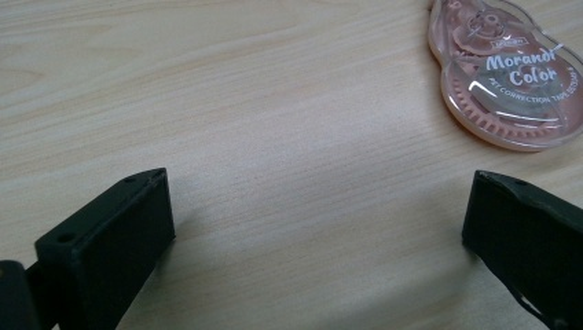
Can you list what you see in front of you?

I see a pink correction tape dispenser on a wood-grain tabletop, along with my two black gripper fingers.

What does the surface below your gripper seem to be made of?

Light wood or wood-look laminate

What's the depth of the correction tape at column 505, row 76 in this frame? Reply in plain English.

The distance between the lens and the correction tape at column 505, row 76 is 107 millimetres.

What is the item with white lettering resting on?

On the pale tabletop

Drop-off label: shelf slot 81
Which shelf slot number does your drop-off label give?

Slot 81

